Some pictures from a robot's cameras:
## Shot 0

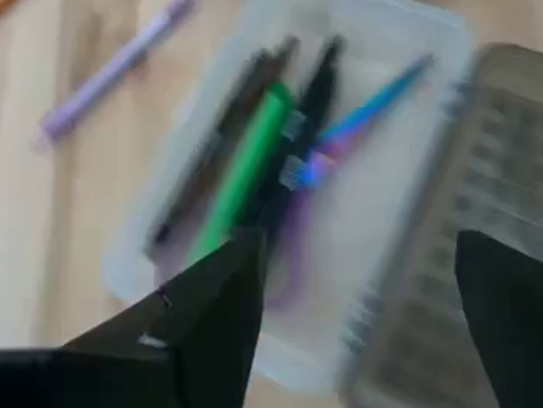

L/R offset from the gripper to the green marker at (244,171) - Left by 52 mm.
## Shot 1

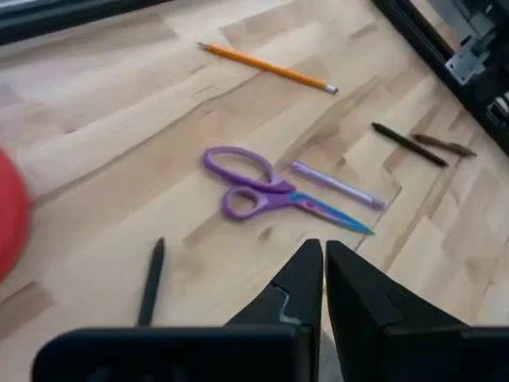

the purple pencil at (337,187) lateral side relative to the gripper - Right.
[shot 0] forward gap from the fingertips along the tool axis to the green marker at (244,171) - 161 mm.
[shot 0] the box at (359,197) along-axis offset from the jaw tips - 165 mm.
